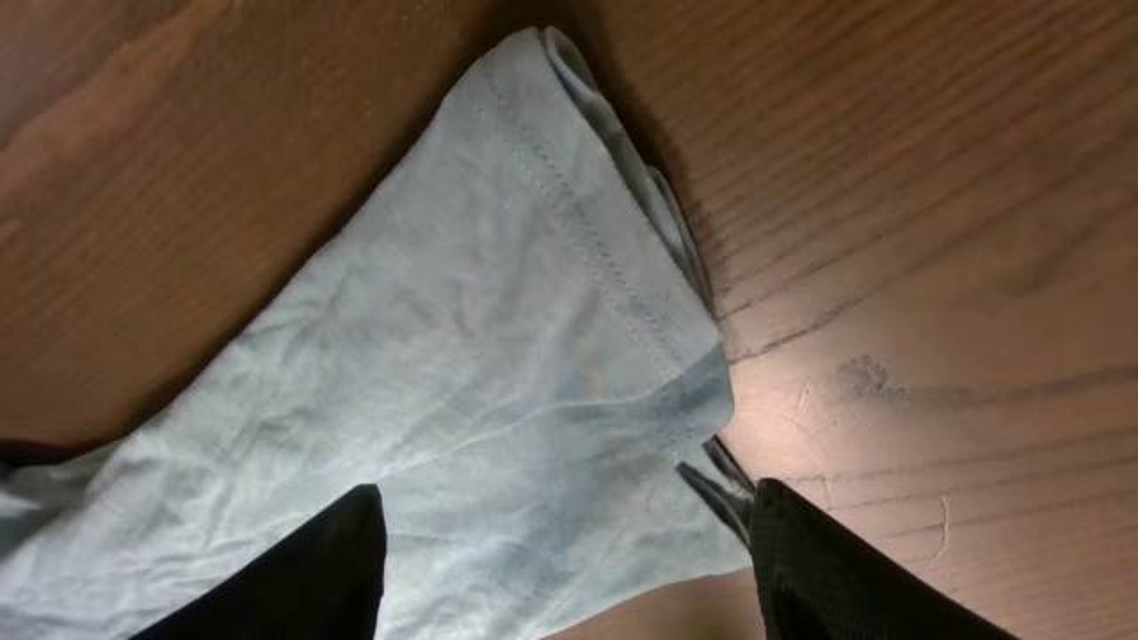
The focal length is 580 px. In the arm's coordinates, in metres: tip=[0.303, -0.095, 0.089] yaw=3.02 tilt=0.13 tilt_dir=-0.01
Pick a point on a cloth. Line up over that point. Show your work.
Cloth: at (475, 367)
Where the gripper would land: (606, 297)
Error right in the image ≈ -0.046 m
Error up in the image ≈ -0.033 m
Image right, in the arm's axes = (cos(yaw), sin(yaw)) = (cos(3.02), sin(3.02)) = (-0.993, 0.121)
Image up, in the arm's axes = (-sin(yaw), cos(yaw)) = (-0.121, -0.993)
Move = error right * image right + error up * image up = -0.046 * (-0.993, 0.121) + (-0.033) * (-0.121, -0.993) = (0.050, 0.027) m
Goal = tip + move = (0.303, -0.095) + (0.050, 0.027) = (0.353, -0.068) m
Length of the move = sqrt(0.050^2 + 0.027^2) = 0.057 m
Lined up to begin with (within 0.02 m)? 0.057 >= 0.02, so no
